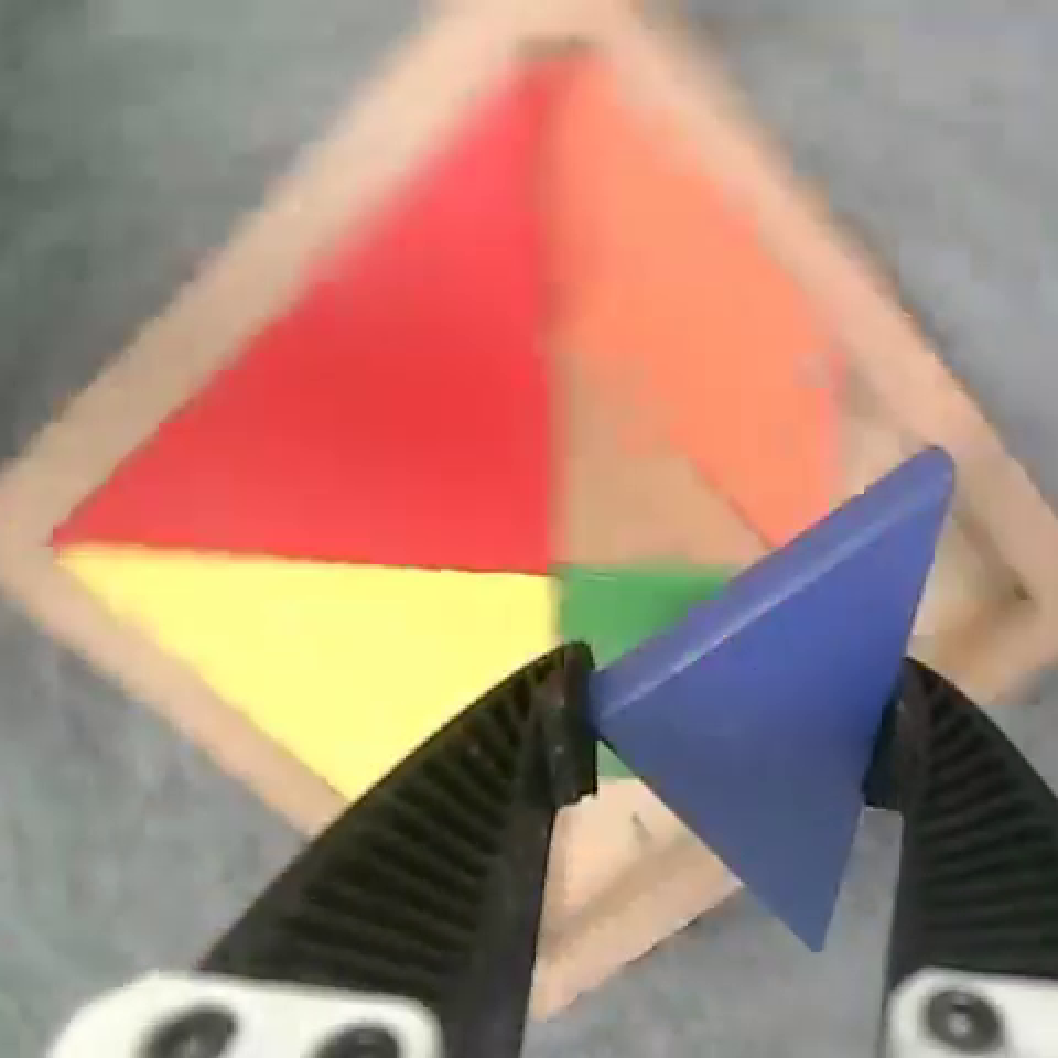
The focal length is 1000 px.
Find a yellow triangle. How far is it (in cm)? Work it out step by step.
Location: (347, 660)
Edge pixels: (296, 757), (309, 564)
Size in the image = sqrt((309 - 296)^2 + (757 - 564)^2) = 193 px
True size: about 3.2 cm
Distance = focal length * true size / size in the image = 1000 * 3.2 / 193 = 16.6 cm
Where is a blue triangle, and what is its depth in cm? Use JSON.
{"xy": [743, 710], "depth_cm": 12.0}
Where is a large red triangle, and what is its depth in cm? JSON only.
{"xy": [375, 430], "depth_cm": 14.8}
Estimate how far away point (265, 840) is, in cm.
17.3
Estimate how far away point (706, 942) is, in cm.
18.9
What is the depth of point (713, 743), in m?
0.121
